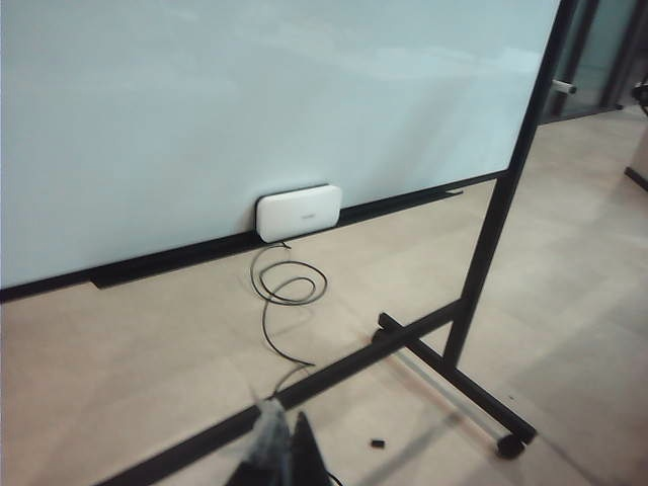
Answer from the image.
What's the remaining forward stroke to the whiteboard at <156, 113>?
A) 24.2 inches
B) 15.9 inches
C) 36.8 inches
B
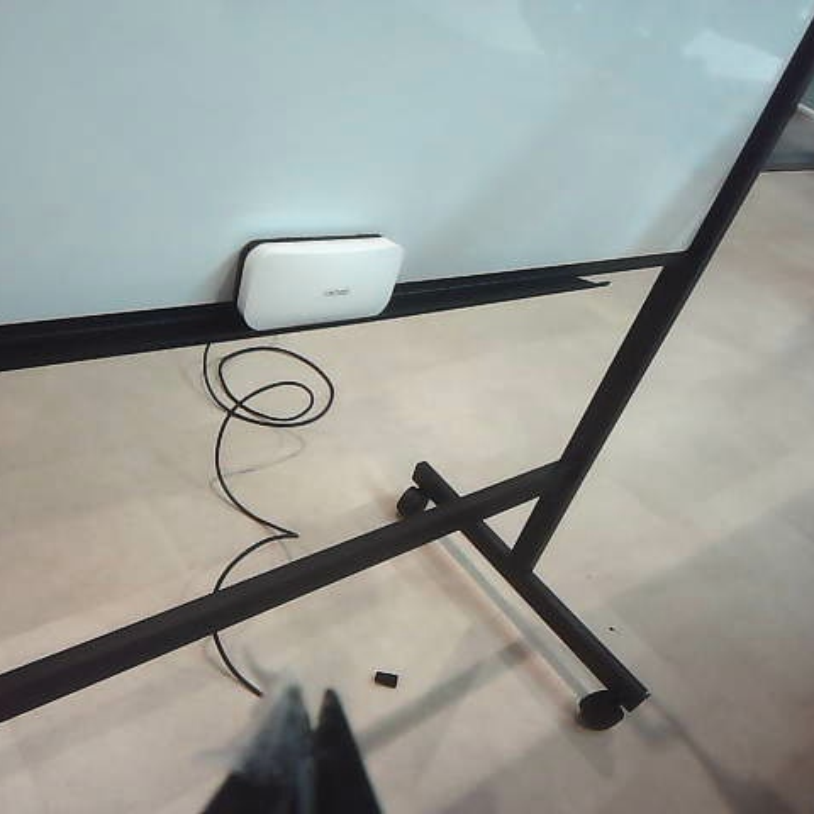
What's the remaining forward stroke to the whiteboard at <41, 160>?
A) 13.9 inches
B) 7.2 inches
A
